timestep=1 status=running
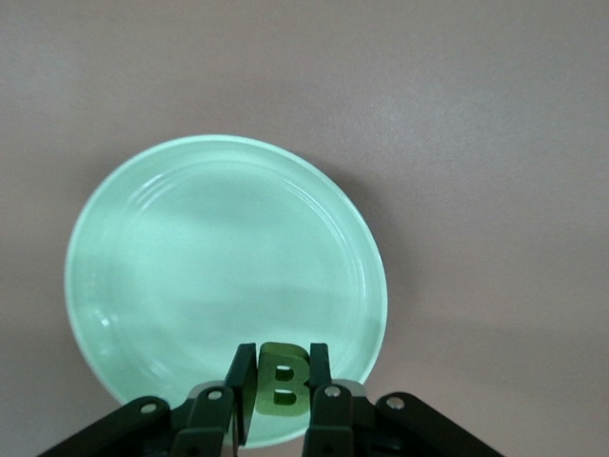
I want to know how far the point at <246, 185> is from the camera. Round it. The depth is 23 cm.
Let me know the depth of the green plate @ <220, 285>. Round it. The depth is 24 cm.
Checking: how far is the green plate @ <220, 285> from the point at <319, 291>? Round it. Somewhere around 7 cm.
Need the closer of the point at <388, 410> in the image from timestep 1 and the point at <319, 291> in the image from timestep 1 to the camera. That's the point at <388, 410> in the image from timestep 1.
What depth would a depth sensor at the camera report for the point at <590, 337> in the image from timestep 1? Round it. I'd say 23 cm.
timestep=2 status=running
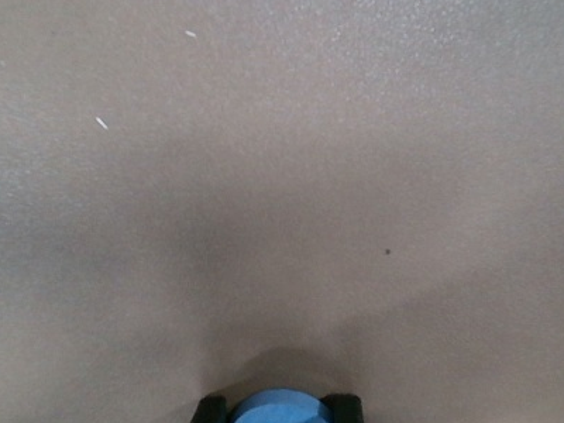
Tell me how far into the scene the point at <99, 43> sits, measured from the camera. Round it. Looks like 14 cm.
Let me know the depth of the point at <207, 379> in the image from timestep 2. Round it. About 15 cm.
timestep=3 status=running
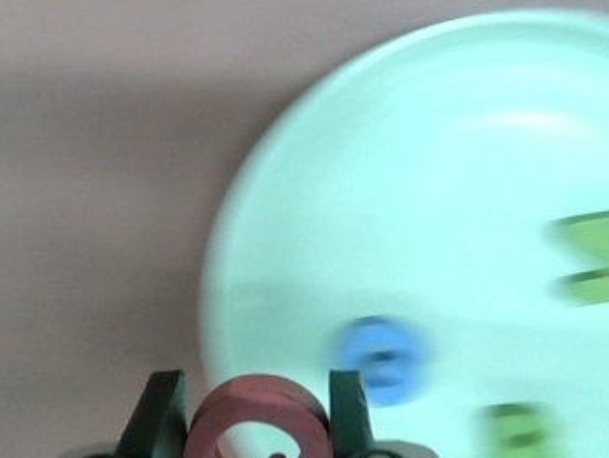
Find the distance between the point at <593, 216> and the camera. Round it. It's roughly 24 cm from the lens.
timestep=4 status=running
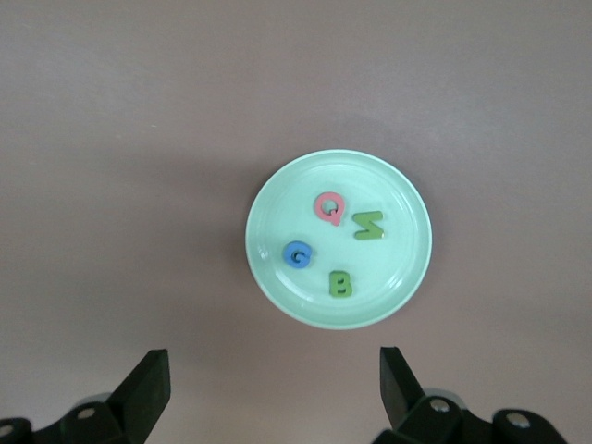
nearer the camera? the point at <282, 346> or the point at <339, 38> Looks like the point at <339, 38>.
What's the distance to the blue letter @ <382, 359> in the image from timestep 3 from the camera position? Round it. Looks like 26 cm.
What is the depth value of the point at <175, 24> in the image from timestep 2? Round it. The depth is 14 cm.
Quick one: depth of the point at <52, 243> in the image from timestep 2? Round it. The point at <52, 243> in the image from timestep 2 sits about 15 cm away.
